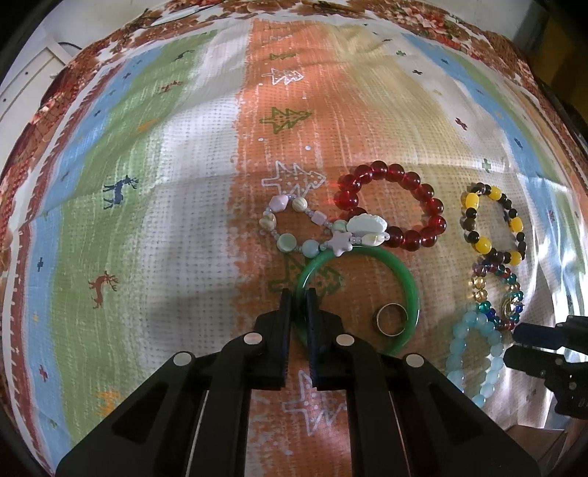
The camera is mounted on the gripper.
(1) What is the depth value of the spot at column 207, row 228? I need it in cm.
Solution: Approx. 13.1 centimetres
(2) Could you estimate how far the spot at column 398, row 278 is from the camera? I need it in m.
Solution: Approx. 0.125 metres
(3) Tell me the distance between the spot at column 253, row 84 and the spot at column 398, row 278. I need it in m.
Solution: Approx. 0.216 metres
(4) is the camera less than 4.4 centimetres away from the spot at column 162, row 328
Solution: No
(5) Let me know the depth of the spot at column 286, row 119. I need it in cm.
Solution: Approx. 16.7 centimetres
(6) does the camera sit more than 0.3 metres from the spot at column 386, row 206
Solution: No
